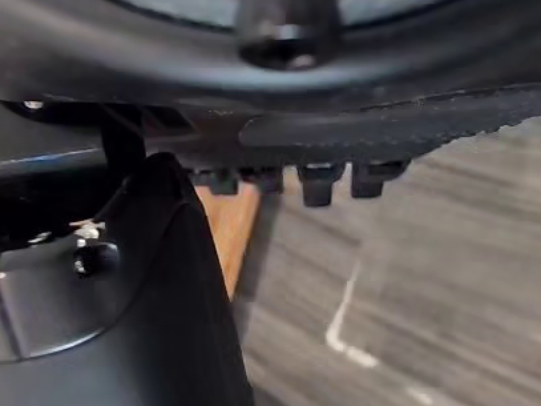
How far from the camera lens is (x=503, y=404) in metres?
0.561

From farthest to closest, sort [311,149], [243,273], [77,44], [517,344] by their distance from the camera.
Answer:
[243,273]
[517,344]
[311,149]
[77,44]

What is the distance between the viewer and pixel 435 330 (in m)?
0.604

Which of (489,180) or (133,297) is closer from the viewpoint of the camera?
(133,297)

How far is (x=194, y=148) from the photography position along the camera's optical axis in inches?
3.33

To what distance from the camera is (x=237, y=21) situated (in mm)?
48

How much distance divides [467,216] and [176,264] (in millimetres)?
591

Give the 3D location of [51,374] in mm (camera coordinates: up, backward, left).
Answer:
(-23, -52, 29)

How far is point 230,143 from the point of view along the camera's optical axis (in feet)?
0.268

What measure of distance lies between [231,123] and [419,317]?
619 millimetres

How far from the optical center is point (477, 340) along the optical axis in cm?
57.5

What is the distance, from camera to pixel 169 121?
0.071 metres

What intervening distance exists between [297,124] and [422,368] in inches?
25.29

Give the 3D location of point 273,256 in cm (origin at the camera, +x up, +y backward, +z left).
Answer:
(-10.0, -74.7, -0.5)

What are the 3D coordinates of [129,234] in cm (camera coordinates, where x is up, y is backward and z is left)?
(-0.5, -5.6, 2.0)

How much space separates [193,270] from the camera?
0.219ft

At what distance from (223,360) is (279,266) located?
67.5cm

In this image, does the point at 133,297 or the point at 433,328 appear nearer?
the point at 133,297

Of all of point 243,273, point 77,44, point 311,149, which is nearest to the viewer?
point 77,44

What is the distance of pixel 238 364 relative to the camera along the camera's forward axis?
8.0cm

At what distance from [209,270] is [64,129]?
0.033 m

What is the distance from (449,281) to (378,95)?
0.604 m
